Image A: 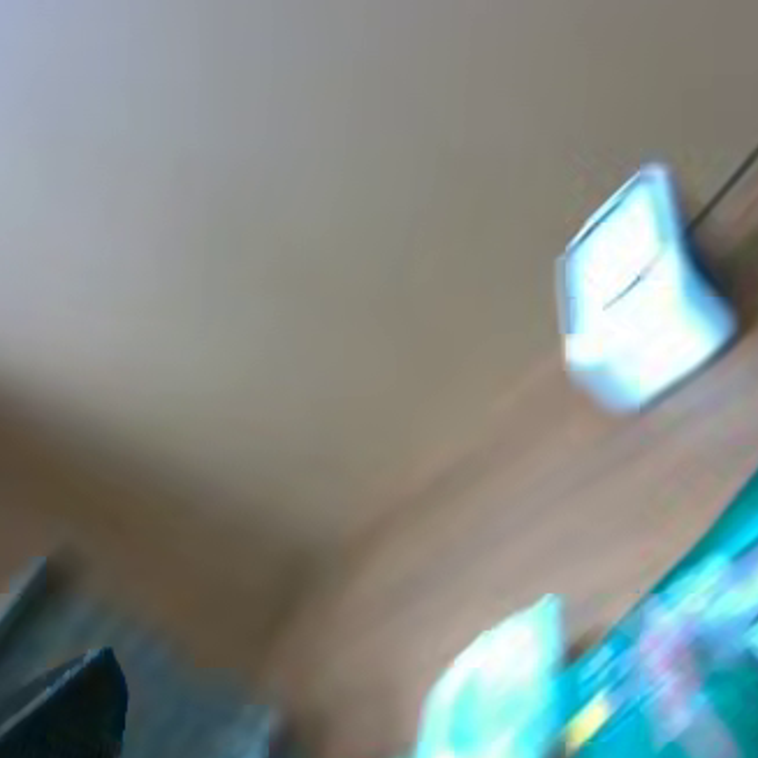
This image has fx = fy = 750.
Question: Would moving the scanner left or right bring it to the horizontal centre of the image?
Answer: left

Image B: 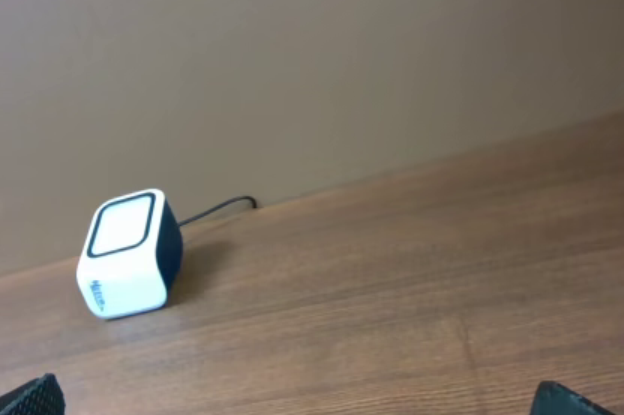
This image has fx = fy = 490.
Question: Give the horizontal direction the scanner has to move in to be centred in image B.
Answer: right

